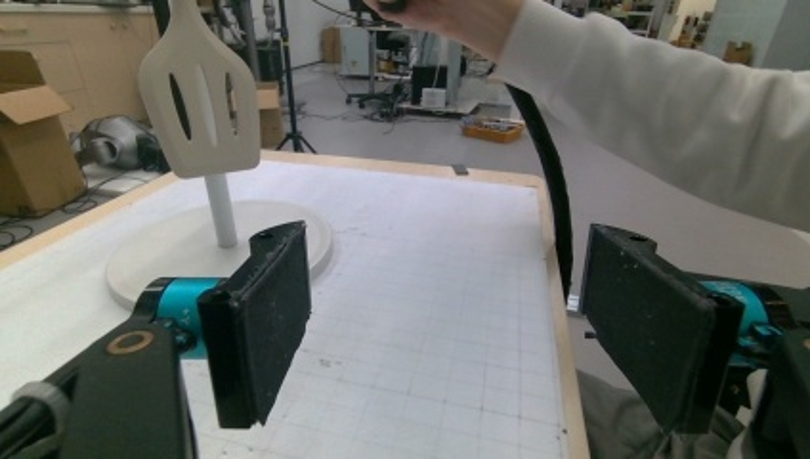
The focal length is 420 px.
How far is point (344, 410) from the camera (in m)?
0.26
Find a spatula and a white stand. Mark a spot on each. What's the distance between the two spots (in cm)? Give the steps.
Spatula: pixel (195, 77), depth ≈ 32.8 cm
White stand: pixel (172, 251), depth ≈ 39.8 cm
Difference across the image ≈ 15.3 cm
Depth difference = 39.8 − 32.8 = 7.0 cm
Total distance = √(difference across the image² + depth difference²) = √(15.3² + 7.0²) = 16.8 cm
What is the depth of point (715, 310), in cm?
5.9
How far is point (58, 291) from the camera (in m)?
0.36
